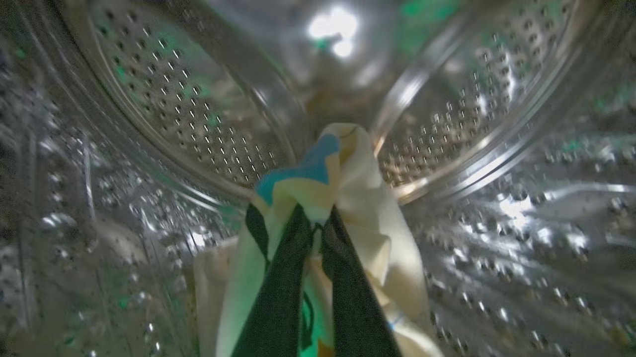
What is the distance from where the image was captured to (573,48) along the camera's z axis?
19.5 cm
